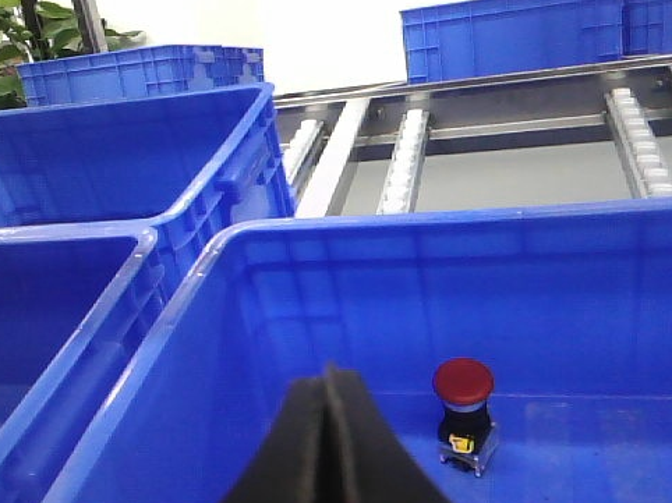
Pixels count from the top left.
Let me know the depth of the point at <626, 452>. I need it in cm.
Approximately 46.0 cm.
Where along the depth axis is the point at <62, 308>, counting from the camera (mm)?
Approximately 561 mm.
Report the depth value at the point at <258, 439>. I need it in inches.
20.3 in or so.
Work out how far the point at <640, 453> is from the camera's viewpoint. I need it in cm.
Somewhere near 45.8 cm.
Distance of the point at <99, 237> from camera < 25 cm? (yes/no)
No.
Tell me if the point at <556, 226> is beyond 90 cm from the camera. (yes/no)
No.
